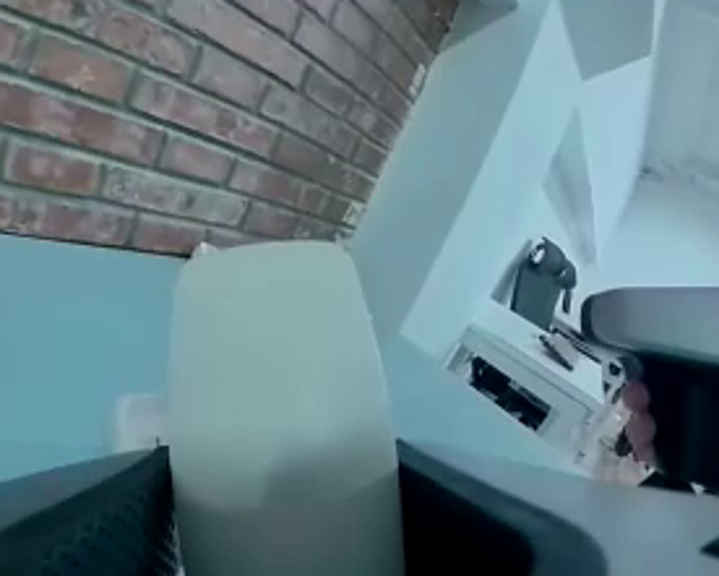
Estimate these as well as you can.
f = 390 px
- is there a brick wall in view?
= yes, there's a reddish brick wall at the upper left.
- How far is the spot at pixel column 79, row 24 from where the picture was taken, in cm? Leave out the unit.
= 28.2
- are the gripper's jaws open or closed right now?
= the jaws are open, with a clear gap between them.
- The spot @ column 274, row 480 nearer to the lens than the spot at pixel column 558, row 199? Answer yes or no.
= yes
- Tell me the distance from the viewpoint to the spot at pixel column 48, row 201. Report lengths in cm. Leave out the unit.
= 34.8
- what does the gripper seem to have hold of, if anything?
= it seems to have a smooth, pale off-white thing with a rounded end between its jaws.
